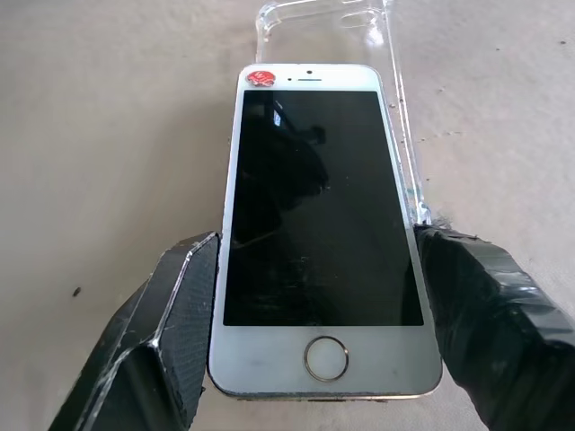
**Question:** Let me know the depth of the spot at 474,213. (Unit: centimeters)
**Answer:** 12.3 cm

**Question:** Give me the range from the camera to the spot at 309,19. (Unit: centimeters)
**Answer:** 17.1 cm

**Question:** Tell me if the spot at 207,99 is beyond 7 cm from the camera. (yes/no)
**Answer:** yes

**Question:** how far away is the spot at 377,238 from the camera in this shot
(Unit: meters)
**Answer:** 0.100 m

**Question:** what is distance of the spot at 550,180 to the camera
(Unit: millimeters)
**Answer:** 125 mm

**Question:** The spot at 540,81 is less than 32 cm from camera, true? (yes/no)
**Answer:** yes

